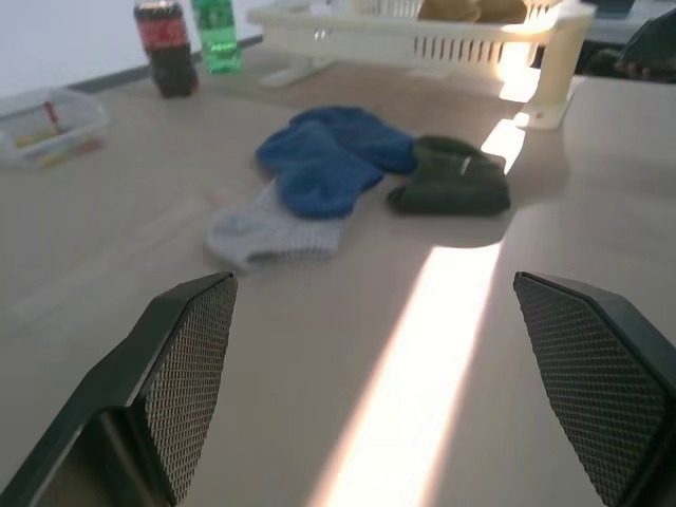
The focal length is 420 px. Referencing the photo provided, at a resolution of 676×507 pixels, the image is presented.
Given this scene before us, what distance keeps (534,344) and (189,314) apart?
0.074m

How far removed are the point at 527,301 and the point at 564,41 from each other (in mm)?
469

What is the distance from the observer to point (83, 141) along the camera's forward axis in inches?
18.23

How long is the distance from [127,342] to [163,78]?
60.1cm

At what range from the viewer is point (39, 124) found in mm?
477

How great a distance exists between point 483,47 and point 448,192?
176mm

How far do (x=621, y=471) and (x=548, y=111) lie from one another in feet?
1.620

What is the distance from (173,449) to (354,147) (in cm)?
37.2

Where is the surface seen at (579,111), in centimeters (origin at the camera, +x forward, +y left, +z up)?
(47.6, -27.7, 17.1)

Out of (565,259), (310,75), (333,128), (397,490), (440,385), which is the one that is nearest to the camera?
(397,490)

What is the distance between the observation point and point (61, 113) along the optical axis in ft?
1.642

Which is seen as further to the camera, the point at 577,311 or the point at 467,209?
the point at 467,209

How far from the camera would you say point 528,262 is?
0.902 feet

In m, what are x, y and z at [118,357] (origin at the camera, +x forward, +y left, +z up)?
(0.065, 0.035, -0.016)

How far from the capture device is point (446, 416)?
189 millimetres

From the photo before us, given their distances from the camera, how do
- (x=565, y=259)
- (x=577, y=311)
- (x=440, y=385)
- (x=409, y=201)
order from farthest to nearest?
(x=409, y=201) > (x=565, y=259) > (x=440, y=385) > (x=577, y=311)

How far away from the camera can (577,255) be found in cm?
27.8

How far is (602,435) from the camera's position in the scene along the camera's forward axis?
0.231 ft

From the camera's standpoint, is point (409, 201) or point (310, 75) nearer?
point (409, 201)

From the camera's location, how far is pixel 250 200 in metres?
0.351

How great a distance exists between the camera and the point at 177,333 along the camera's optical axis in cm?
6.9

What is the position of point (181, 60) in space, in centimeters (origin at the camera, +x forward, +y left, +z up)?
(55.7, 21.4, 26.9)
